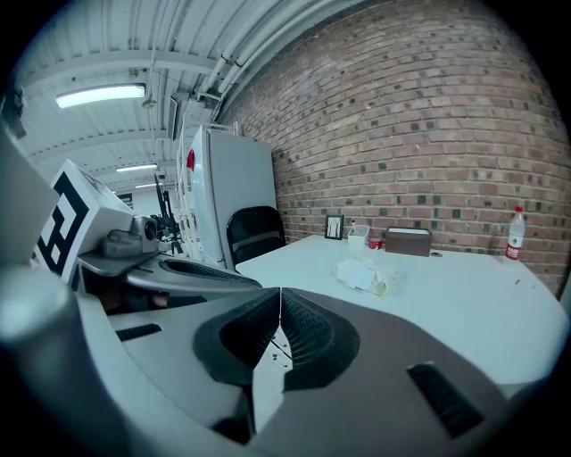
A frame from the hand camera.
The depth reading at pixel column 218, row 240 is seventy-seven centimetres.
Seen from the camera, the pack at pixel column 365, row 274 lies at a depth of thirty-one centimetres.
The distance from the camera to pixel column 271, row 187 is one hundred three centimetres.
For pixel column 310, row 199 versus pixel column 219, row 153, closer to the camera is pixel column 219, row 153.
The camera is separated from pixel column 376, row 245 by fifty-six centimetres.
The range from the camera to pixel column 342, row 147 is sixty-nine centimetres.
